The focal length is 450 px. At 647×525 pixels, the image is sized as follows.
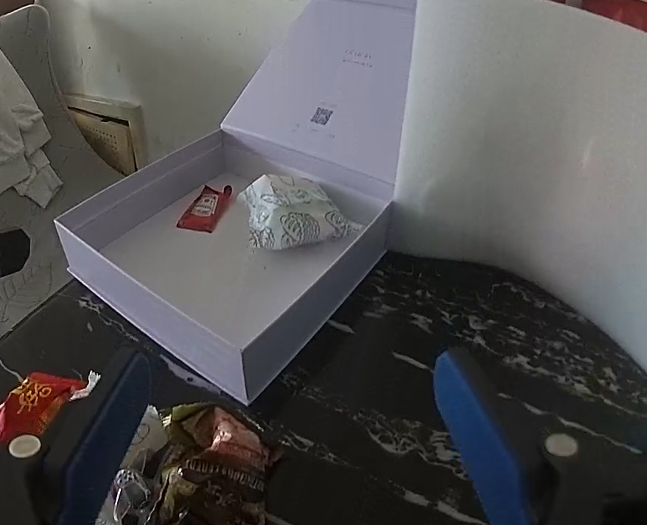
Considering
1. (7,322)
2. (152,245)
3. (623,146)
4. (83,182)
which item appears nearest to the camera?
(623,146)

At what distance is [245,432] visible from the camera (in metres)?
0.237

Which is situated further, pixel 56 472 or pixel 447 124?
pixel 447 124

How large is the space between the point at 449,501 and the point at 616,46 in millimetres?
316

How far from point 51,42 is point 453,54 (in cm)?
120.6

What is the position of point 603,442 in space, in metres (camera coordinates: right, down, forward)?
(0.211, 0.138, 0.274)

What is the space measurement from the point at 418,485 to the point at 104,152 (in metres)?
1.092

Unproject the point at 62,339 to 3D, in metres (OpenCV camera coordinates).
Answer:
(-0.216, 0.068, 0.331)

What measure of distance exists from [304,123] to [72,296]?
0.291 metres

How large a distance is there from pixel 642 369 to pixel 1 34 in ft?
3.959

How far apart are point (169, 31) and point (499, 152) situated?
2.464 feet

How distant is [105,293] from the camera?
36.2cm

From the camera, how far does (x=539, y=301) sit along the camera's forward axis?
38.3 cm

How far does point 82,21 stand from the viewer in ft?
2.950

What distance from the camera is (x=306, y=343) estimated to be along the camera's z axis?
0.347m

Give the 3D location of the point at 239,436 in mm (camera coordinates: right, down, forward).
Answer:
(-44, 96, 233)

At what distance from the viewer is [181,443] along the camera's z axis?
0.229 metres

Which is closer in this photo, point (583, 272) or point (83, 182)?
point (583, 272)

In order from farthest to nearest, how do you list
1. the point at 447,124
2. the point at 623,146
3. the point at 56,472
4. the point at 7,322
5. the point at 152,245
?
the point at 7,322 → the point at 152,245 → the point at 447,124 → the point at 623,146 → the point at 56,472

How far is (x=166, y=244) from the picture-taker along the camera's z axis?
1.380 ft

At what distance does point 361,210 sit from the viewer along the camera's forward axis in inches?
17.46

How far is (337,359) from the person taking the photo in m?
0.336

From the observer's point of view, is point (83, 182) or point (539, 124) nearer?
point (539, 124)
